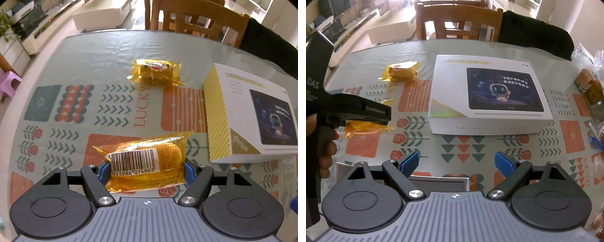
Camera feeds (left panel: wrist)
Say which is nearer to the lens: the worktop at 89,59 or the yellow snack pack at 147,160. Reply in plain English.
The yellow snack pack sits closer.
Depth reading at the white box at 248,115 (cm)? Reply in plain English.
It's roughly 19.1 cm from the lens.
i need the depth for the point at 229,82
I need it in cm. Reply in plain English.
Estimated at 21.4 cm.
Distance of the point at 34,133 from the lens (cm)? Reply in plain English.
The point at 34,133 sits about 24.6 cm away.
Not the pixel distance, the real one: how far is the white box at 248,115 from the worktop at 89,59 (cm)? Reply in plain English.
My estimate is 38.7 cm.
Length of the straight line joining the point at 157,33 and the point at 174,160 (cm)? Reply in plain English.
They're about 41.0 cm apart.
